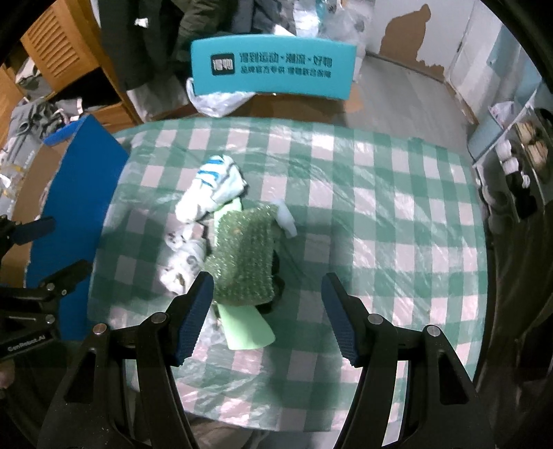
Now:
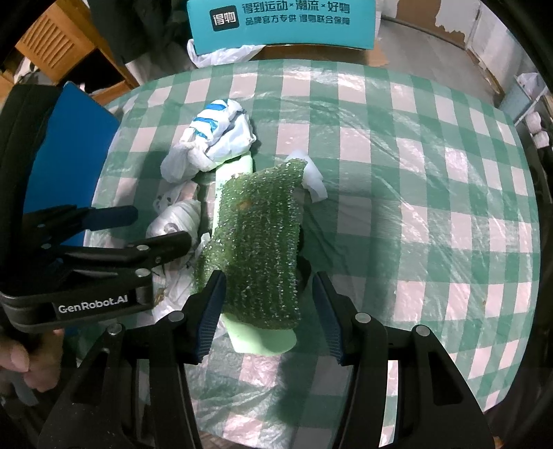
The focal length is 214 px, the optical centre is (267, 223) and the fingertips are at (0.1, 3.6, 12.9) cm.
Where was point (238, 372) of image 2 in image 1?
[231, 363]
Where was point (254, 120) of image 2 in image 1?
[244, 171]
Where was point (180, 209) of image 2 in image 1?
[196, 246]
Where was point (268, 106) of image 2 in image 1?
[256, 160]
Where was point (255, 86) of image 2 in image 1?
[247, 141]
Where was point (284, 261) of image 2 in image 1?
[264, 278]
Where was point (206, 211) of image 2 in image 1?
[209, 243]
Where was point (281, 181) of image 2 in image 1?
[263, 218]
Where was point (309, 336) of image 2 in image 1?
[285, 335]
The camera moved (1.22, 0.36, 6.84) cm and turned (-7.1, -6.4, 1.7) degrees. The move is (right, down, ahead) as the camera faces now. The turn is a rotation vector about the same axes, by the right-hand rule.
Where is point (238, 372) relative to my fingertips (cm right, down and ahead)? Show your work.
In image 1: (231, 363)
Lens distortion: large, but it has little effect on this depth
With the camera's turn undone = (231, 363) rotated by (7.1, 6.4, -1.7) degrees = (260, 327)
Parallax in y = 327 - 372 = -45 px
Pixels from centre = 327 - 223 = 104 px
Depth = (focal length * move down - pixels from centre * move ahead) / parallax = (214 * 0.36 - 104 * 6.84) / (-45) = (77.04 - 711.36) / (-45) = -634.32 / (-45) = 14.1 cm
Right of the camera ≈ -2.4 cm
Down from the camera ≈ 12.1 cm
From the fingertips = (right, down, depth) - fingertips = (-2.4, 12.1, 14.1) - (0.1, 3.6, 12.9) = (-2.5, 8.5, 1.2) cm
Is that point where the fingertips would close? no
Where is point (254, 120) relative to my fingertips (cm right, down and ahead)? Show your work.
In image 1: (244, 171)
Lens distortion: too large to triangulate
Depth ≈ 20.1 cm
Right of the camera ≈ -1.4 cm
Down from the camera ≈ -10.6 cm
From the fingertips = (right, down, depth) - fingertips = (-1.4, -10.6, 20.1) - (0.1, 3.6, 12.9) = (-1.5, -14.2, 7.2) cm
Is that point where the fingertips would close? no
